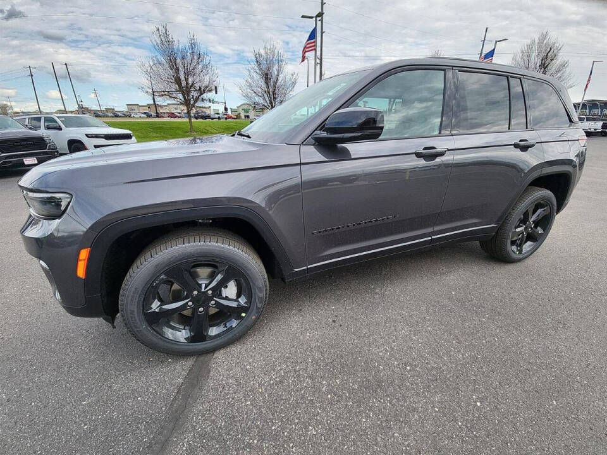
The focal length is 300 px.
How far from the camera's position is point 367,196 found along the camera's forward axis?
2.03m

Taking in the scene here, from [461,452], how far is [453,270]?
6.10ft

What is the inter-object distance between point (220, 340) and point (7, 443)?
3.36ft

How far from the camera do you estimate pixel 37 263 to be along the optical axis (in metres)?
3.09

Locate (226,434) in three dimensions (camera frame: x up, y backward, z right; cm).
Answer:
(-99, -145, -37)

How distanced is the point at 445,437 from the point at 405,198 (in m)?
1.42

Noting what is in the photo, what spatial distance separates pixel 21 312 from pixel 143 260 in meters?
1.54

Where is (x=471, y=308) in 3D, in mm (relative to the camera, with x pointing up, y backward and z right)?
(-630, -2355, 1302)

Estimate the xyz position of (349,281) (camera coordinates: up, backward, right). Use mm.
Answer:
(-486, -2729, 412)

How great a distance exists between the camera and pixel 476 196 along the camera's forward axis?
8.20 ft

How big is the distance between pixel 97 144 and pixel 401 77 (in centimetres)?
1006

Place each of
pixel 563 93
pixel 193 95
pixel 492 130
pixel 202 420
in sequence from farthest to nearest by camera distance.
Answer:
1. pixel 193 95
2. pixel 563 93
3. pixel 492 130
4. pixel 202 420

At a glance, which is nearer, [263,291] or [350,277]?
[263,291]

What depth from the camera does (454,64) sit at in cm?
235

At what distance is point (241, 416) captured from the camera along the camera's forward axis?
153 cm

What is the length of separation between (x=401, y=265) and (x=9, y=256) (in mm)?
4134

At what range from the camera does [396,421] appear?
149 cm

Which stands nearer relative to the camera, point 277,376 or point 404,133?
point 277,376

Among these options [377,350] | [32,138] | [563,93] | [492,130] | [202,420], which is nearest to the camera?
[202,420]

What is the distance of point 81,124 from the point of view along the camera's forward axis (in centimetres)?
988

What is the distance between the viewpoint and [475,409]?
1533 mm

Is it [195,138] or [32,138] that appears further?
[32,138]

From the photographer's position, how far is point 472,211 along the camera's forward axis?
2.56m
